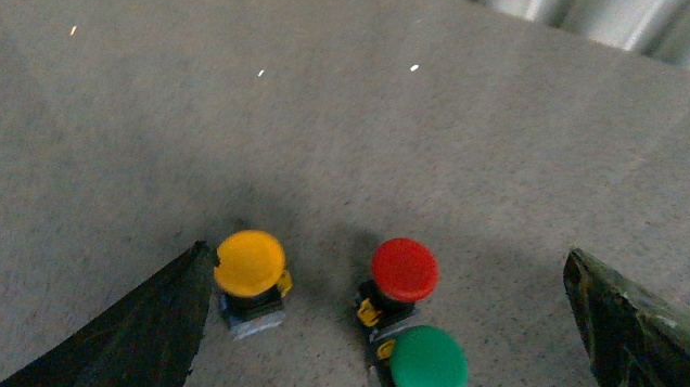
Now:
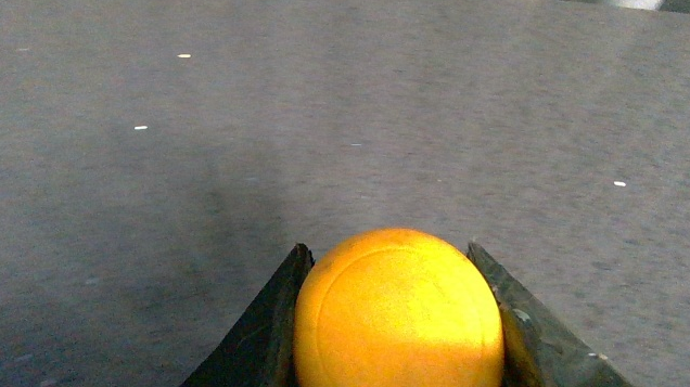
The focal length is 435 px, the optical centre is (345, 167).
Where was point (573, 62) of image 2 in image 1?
[652, 89]
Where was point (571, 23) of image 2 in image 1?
[654, 62]
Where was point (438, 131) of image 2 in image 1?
[545, 112]
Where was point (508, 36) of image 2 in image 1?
[602, 61]
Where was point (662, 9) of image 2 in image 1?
out of view
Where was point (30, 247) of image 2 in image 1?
[273, 121]
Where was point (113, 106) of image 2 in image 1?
[314, 50]
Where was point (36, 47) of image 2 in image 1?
[255, 1]
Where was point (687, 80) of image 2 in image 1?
out of view
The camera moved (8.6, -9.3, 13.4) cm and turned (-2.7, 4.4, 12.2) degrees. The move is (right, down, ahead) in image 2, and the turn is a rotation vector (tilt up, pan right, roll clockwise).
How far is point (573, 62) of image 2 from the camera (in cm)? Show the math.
Match in image 1: (652, 89)
Lens distortion: small
Without the rotation = (652, 89) rotated by (2.7, -4.4, -12.2) degrees = (584, 14)
Shift in y = 14 - 62 = -48 px
Pixels from centre = 14 - 167 = -153 px
Depth = (focal length * move down - pixels from centre * move ahead) / shift = (435 * (-9.3) - (-153) * 13.4) / (-48) = (-4045.5 - (-2050.2)) / (-48) = -1995.3 / (-48) = 41.6 cm
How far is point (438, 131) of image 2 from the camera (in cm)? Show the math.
Match in image 1: (545, 112)
Lens distortion: small
Without the rotation = (545, 112) rotated by (2.7, -4.4, -12.2) degrees = (490, 56)
Shift in y = 56 - 131 = -75 px
Pixels from centre = 56 - 167 = -111 px
Depth = (focal length * move down - pixels from centre * move ahead) / shift = (435 * (-9.3) - (-111) * 13.4) / (-75) = (-4045.5 - (-1487.4)) / (-75) = -2558.1 / (-75) = 34.1 cm
